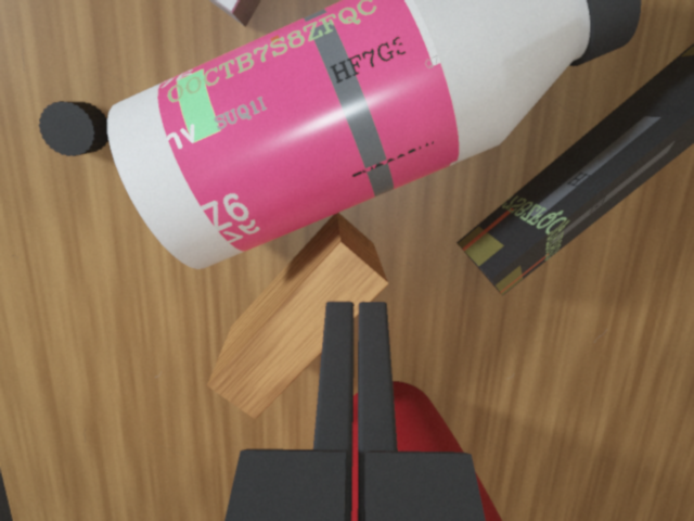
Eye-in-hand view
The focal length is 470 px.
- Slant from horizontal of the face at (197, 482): 0°
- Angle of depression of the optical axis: 72°
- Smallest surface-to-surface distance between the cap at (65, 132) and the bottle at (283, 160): 2 centimeters
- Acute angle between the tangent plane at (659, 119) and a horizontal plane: 90°
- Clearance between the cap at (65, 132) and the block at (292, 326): 8 centimeters
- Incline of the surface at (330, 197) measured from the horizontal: 44°
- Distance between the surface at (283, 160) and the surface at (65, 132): 9 centimeters
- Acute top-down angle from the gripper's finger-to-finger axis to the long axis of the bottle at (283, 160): 23°
